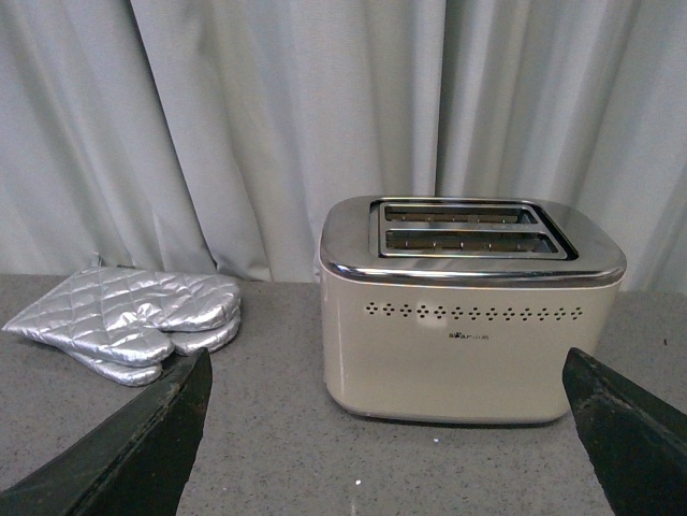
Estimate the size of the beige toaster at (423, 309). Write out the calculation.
True span ≈ 23.0 cm
Endpoints: (322, 308), (608, 312)
Apparent span = √((608 - 322)² + (312 - 308)²) = 286 px
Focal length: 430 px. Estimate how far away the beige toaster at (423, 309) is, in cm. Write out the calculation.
Distance from the camera = focal length · true span / apparent span = 430 · 23.0 / 286 = 34.6 cm
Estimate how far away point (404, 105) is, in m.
0.520
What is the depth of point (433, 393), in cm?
38.4
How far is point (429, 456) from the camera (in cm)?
38.7
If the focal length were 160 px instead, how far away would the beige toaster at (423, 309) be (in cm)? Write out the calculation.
Distance from the camera = focal length · true span / apparent span = 160 · 23.0 / 286 = 12.9 cm
